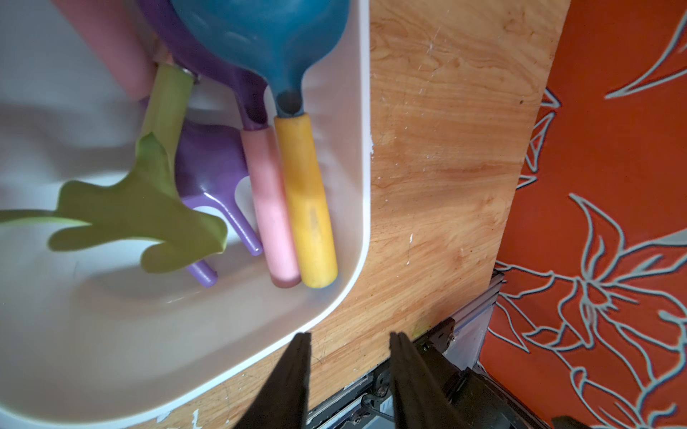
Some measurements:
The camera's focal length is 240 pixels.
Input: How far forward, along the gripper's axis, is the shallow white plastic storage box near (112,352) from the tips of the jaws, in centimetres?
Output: About 1.6 centimetres.
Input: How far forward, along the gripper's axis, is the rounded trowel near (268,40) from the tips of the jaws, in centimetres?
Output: About 5.2 centimetres.
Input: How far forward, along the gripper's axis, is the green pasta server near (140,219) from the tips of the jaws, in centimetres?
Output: About 2.3 centimetres.
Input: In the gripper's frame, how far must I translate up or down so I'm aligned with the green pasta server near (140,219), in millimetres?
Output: 40 millimetres up.
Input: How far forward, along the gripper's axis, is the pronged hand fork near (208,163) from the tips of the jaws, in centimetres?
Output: About 5.7 centimetres.
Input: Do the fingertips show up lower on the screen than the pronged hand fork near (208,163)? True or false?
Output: True.
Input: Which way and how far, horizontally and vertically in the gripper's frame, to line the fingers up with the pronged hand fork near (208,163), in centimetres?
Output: 7.1 centimetres left, 5.1 centimetres up.
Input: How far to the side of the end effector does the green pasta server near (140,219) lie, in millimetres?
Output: 84 millimetres left.
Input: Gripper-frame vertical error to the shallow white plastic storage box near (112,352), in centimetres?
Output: 3.0 centimetres down.
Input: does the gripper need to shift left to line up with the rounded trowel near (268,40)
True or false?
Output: True.
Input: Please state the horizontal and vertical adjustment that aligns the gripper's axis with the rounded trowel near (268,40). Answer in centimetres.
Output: 3.2 centimetres left, 10.0 centimetres up.
